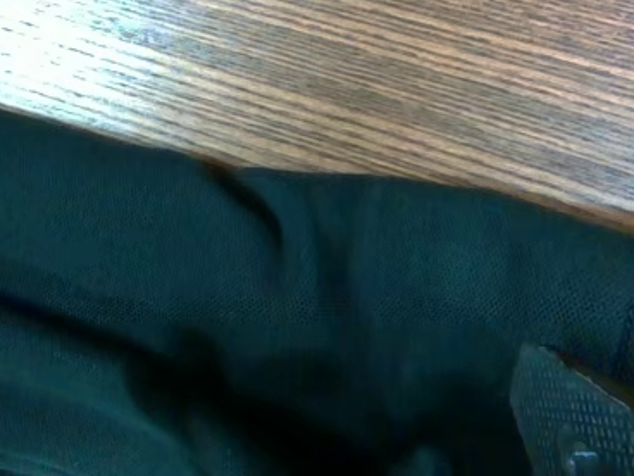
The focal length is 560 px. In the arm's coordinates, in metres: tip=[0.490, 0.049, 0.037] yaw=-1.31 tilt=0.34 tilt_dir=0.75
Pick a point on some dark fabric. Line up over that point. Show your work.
Dark fabric: at (231, 321)
Where the gripper would land: (288, 283)
Gap right in the image ≈ -0.014 m
Gap up in the image ≈ -0.012 m
Image right, in the arm's axes = (cos(yaw), sin(yaw)) = (cos(-1.31), sin(-1.31)) = (0.258, -0.966)
Image up, in the arm's axes = (-sin(yaw), cos(yaw)) = (0.966, 0.258)
Move = gap right × image right + gap up × image up = -0.014 × (0.258, -0.966) + (-0.012) × (0.966, 0.258) = (-0.015, 0.010) m
New position = tip + move = (0.490, 0.049) + (-0.015, 0.010) = (0.475, 0.059) m
Distance to move = √((-0.015)² + 0.010²) = 0.018 m
Already lined up (within 0.02 m)? 0.018 < 0.02, so yes
